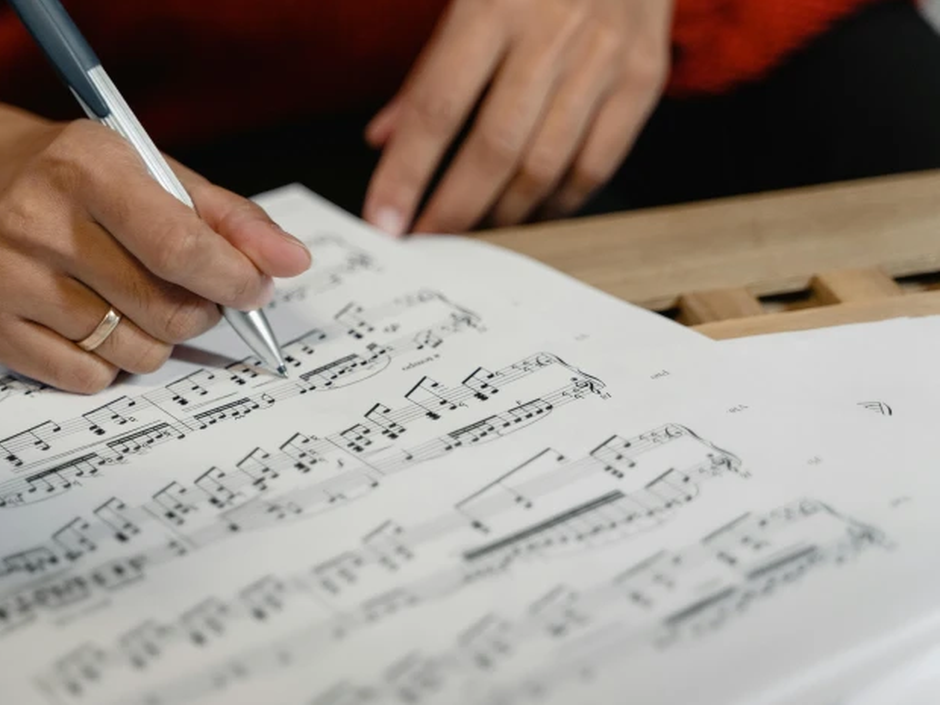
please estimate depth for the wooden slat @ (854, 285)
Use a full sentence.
Along the camera's viewing axis, the wooden slat @ (854, 285) is 0.527 m out.

